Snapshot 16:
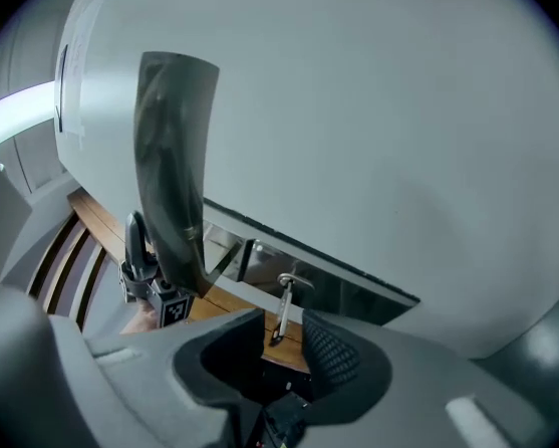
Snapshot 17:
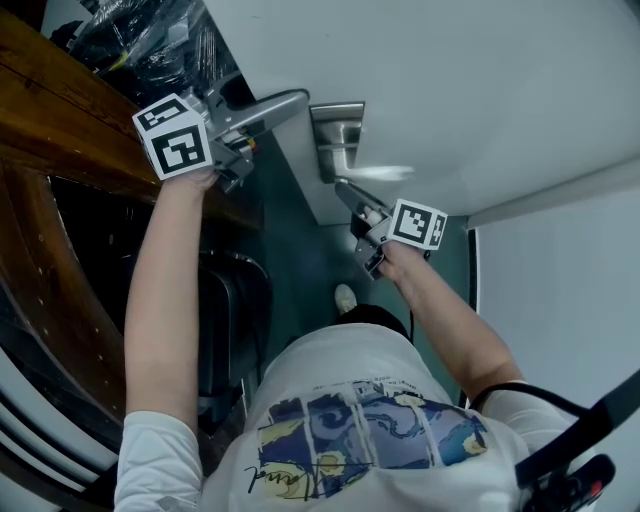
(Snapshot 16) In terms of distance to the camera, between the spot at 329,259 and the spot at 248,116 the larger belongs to the spot at 329,259.
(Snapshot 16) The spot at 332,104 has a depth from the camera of 6.4 centimeters.
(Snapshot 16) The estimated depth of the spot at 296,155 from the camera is 8.2 centimeters.
